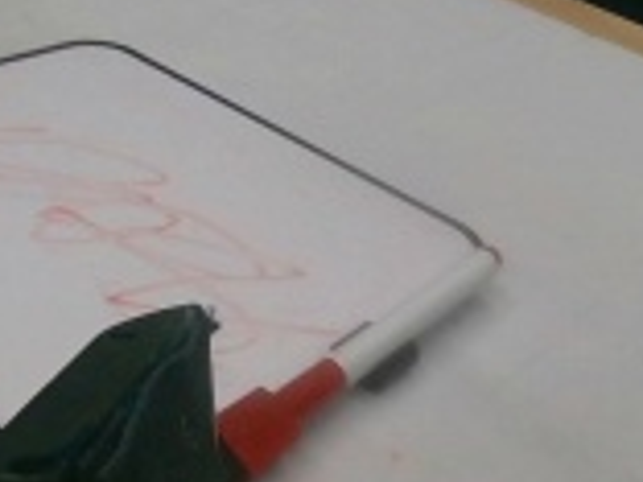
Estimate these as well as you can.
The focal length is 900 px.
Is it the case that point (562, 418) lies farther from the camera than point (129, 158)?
Nope
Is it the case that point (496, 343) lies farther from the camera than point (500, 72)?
Nope
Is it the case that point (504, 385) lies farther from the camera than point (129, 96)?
Nope
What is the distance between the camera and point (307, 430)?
About 22.5 cm
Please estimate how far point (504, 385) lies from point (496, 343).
About 1.8 cm
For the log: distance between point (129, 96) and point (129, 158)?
About 4.6 cm
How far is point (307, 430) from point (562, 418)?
About 7.1 cm
